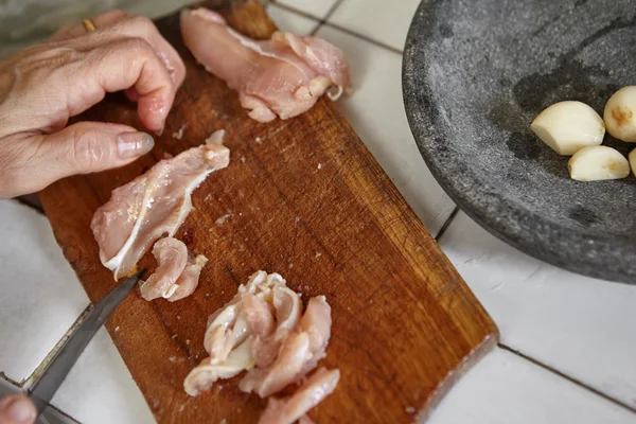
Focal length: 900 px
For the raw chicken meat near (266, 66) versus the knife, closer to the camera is the knife.
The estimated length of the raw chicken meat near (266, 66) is 9.2 centimeters.
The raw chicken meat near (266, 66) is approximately 4.5 centimeters in width.
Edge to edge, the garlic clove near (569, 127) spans 2.5 centimeters.
